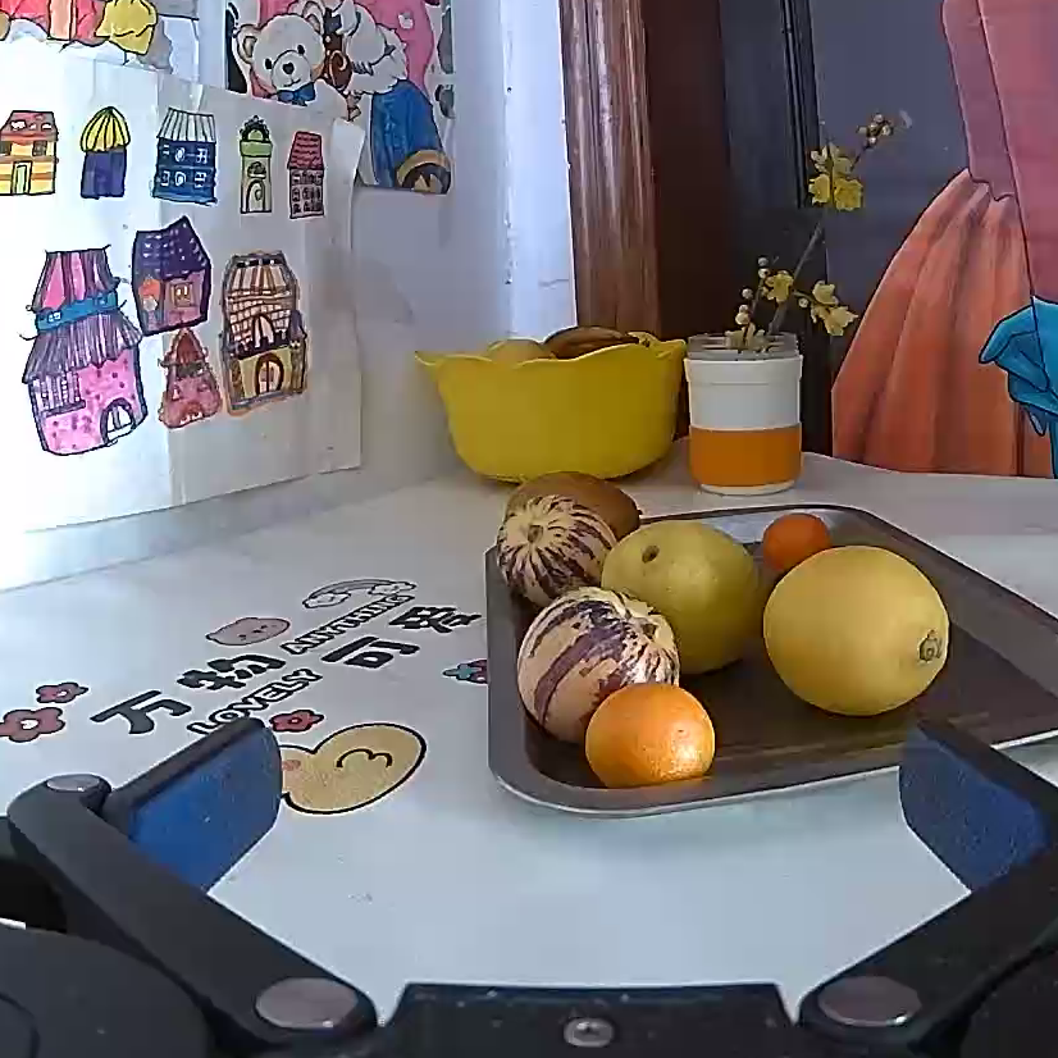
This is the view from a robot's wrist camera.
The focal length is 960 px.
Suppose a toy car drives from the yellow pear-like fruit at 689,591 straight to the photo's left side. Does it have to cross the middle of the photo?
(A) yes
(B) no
(A)
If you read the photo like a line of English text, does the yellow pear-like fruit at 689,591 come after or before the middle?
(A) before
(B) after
(B)
